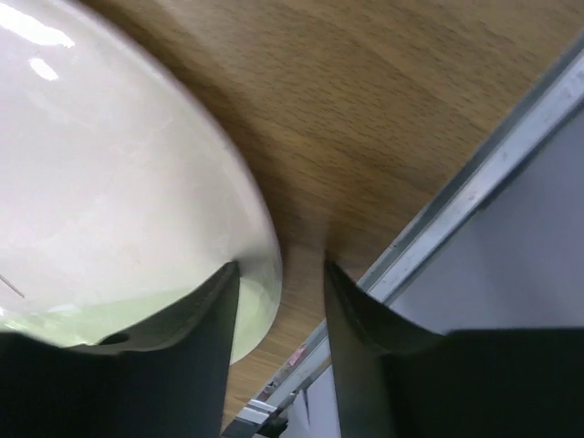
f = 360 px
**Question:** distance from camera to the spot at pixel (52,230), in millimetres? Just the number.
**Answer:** 152

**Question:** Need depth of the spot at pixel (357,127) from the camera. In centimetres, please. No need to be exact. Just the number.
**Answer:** 11

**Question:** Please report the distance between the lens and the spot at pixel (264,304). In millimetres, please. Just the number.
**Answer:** 162

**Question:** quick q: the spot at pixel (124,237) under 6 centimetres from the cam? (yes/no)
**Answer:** No

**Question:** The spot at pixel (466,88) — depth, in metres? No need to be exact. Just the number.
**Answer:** 0.10

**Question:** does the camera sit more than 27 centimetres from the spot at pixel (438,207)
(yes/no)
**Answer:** No

